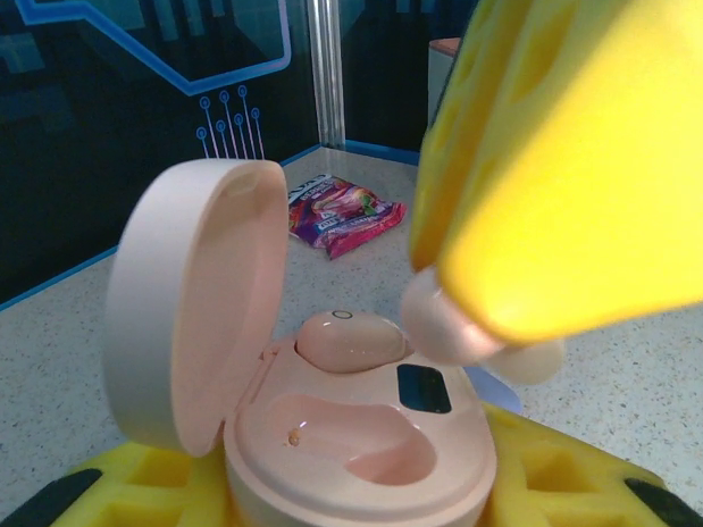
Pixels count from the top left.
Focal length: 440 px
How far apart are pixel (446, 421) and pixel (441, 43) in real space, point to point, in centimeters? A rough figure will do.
51 cm
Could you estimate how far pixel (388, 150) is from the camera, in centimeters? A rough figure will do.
83 cm
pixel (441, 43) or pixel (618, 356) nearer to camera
pixel (618, 356)
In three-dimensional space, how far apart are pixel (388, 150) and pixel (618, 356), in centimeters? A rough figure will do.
57 cm
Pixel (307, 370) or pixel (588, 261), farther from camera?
pixel (307, 370)
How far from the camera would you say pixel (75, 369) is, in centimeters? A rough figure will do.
38 cm
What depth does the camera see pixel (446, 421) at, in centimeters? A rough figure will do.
6 cm
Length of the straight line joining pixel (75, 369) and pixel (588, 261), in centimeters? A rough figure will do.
44 cm
